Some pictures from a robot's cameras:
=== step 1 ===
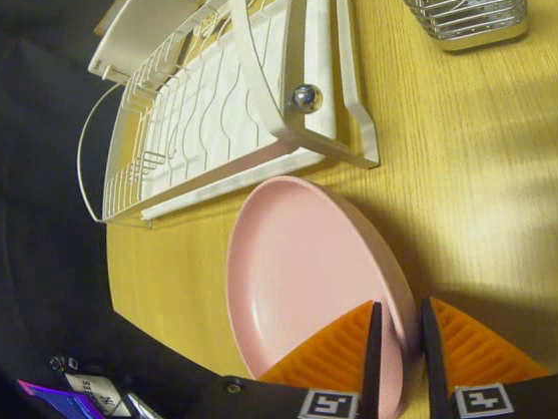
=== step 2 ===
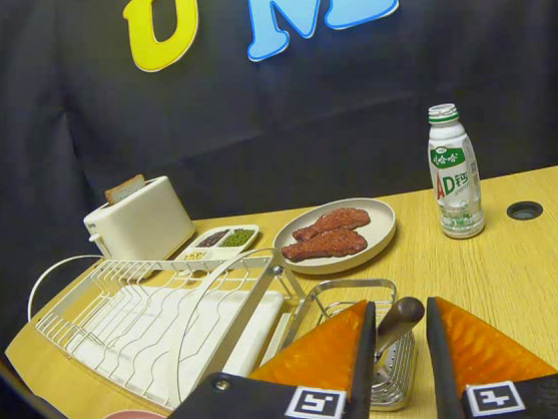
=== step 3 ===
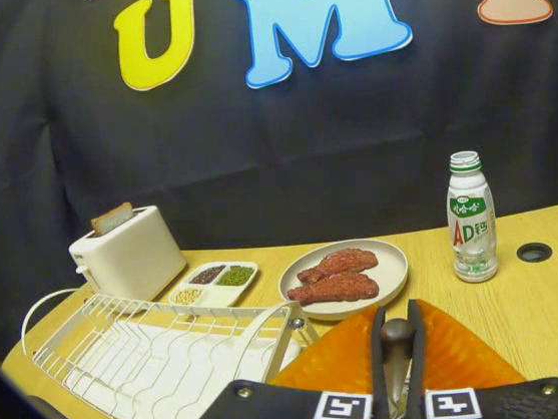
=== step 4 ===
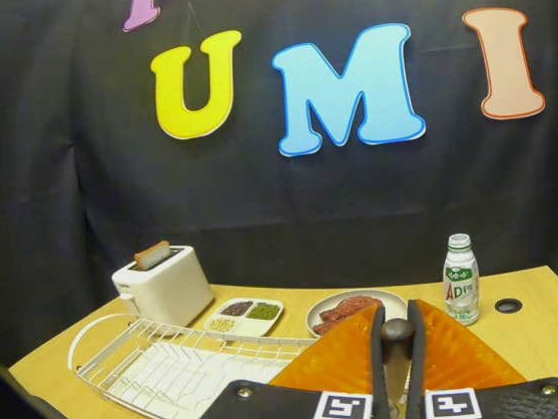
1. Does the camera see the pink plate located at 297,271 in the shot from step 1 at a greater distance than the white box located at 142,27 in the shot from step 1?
no
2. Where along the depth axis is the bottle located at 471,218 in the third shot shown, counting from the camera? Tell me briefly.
33.8 centimeters, roughly.
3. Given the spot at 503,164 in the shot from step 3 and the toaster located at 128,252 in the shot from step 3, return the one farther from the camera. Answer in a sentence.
It's the toaster located at 128,252 in the shot from step 3.
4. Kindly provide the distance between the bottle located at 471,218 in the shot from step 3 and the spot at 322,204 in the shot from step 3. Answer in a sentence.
It's about 34.0 centimeters.
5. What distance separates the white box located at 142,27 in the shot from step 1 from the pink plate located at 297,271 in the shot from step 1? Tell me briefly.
Somewhere around 53.5 centimeters.
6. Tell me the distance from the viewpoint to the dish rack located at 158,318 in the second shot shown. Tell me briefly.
Roughly 45.1 centimeters from the viewpoint.
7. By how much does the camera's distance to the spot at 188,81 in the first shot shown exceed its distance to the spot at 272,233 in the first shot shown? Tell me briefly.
About 20.4 centimeters further away.
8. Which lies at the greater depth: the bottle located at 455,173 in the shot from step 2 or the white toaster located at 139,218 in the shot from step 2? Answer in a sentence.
That's the white toaster.
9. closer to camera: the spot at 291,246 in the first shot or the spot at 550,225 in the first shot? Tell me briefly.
Looks like the spot at 550,225 in the first shot.
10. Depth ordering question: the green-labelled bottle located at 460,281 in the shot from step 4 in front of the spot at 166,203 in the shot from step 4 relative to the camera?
yes
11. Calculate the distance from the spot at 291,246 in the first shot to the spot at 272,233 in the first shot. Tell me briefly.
Approximately 2.3 centimeters.
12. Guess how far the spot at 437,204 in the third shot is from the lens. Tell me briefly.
Somewhere near 56.0 centimeters.
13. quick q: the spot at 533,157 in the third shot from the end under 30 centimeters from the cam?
no
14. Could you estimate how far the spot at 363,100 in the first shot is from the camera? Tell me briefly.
About 22.3 centimeters.
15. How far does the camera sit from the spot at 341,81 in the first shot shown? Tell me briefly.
23.5 centimeters or so.
